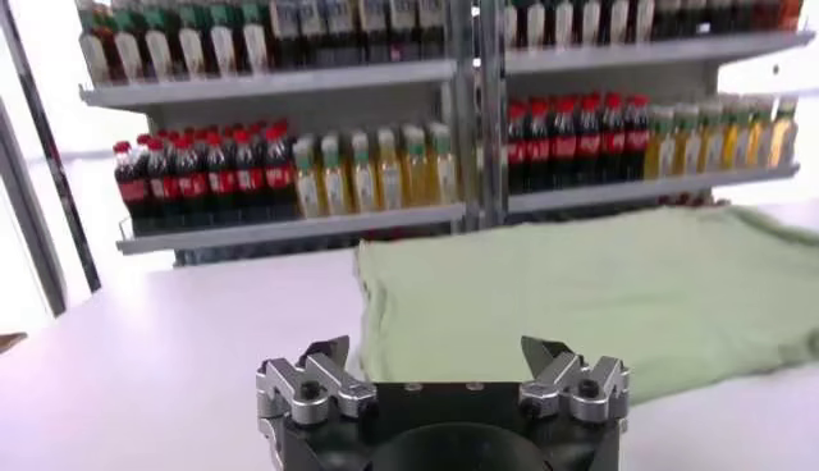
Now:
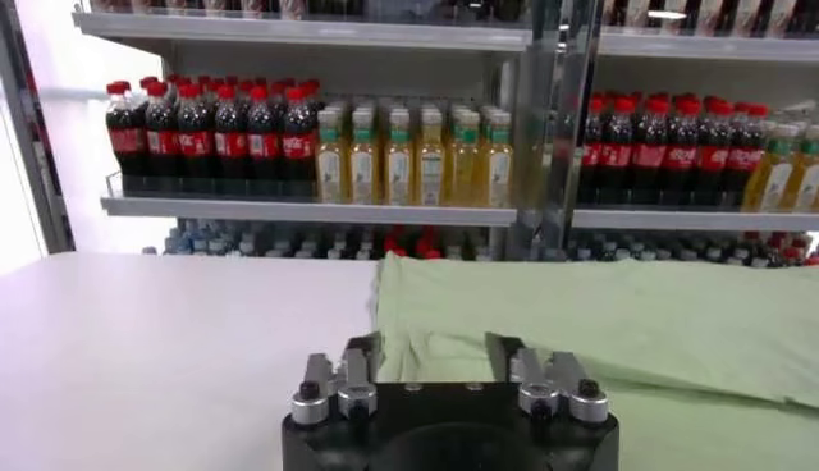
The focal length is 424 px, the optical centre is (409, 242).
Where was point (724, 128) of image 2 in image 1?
[618, 118]
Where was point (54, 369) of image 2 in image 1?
[169, 327]
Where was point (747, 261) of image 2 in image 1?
hidden
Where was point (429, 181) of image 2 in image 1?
[391, 190]
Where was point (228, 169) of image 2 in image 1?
[222, 203]
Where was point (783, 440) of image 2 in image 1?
[590, 298]
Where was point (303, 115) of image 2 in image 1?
[280, 150]
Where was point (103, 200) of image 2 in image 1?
[117, 243]
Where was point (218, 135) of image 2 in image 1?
[211, 175]
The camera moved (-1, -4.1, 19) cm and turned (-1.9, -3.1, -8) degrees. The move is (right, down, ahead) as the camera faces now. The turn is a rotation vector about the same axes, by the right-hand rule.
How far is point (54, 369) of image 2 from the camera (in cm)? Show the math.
Match in image 1: (169, 327)
Lens distortion: small
With the camera's turn undone = (169, 327) rotated by (1.9, 3.1, 8) degrees = (191, 279)
Parallax in x = 191 - 54 = 137 px
Pixels from centre = 191 - 409 = -218 px
Depth = (focal length * move right - pixels from centre * move ahead) / parallax = (424 * (-1) - (-218) * 19) / 137 = (-424 - (-4142)) / 137 = 3718 / 137 = 27.1 cm
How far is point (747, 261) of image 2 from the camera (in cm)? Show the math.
Match in image 1: hidden, so can't triangulate
Depth by eye ≈ 106.3 cm
